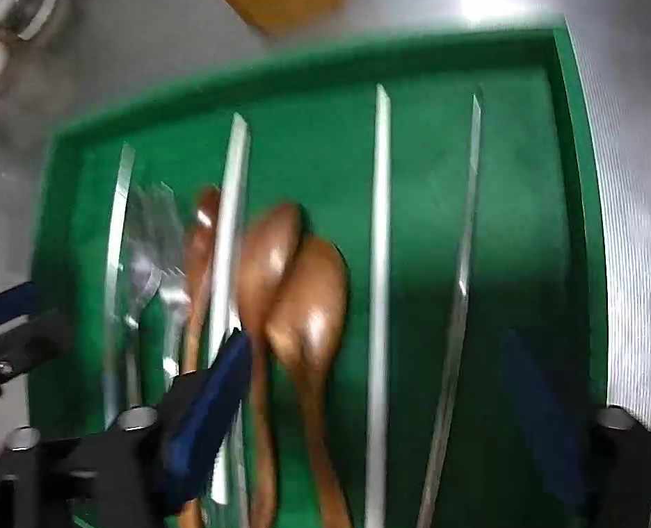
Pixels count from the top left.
Depth-wise, of the spot at <259, 324> and the spot at <217, 244>, the nearer is the spot at <259, 324>.
Measured from the camera, the spot at <508, 488> is 0.147 meters away.
The Euclidean distance from the spot at <414, 20> to the spot at <492, 315> measures 0.161 meters.
Relative to the camera, the spot at <492, 315> sits at a depth of 0.160 meters.
Subtracting the depth of the spot at <622, 417> from that of the spot at <133, 176> gives 0.187 meters.
The spot at <414, 20> appears at a camera distance of 0.203 meters.
